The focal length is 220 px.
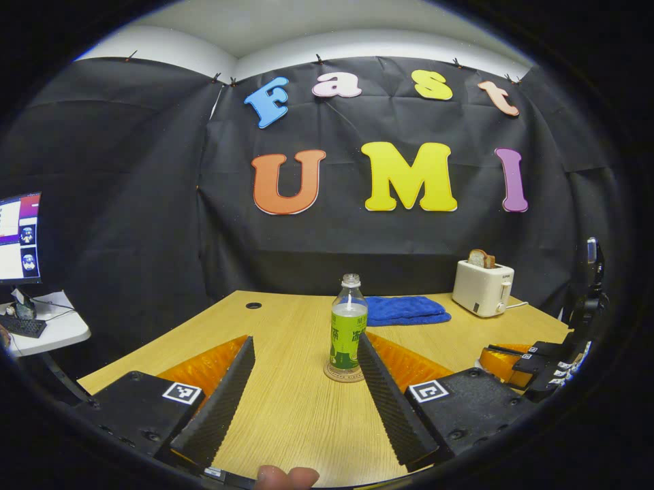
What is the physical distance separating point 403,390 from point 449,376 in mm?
23

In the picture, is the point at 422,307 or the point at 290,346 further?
the point at 422,307

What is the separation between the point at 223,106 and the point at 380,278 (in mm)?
1144

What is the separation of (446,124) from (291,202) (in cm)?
71.1

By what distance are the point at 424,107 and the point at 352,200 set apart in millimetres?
552

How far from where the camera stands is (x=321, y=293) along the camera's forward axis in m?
0.73

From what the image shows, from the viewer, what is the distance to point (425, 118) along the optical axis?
2.096 ft

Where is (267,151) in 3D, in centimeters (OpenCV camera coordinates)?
(-22.3, -41.8, 75.6)

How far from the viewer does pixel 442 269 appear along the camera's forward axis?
2.215 ft

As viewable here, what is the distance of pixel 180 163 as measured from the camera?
2.301ft

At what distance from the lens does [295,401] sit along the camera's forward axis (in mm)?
232

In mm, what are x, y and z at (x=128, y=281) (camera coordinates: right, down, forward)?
(-693, 144, 518)

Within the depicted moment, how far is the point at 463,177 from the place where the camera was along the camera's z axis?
639 millimetres

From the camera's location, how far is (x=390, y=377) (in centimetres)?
8.8

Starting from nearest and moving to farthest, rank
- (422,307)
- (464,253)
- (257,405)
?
(257,405) → (422,307) → (464,253)

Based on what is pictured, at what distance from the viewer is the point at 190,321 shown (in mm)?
467

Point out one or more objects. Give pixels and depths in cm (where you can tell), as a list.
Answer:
- coaster (344,373): 29.5 cm
- water bottle (349,324)
- bench (291,415)

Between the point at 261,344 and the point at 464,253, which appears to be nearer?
the point at 261,344
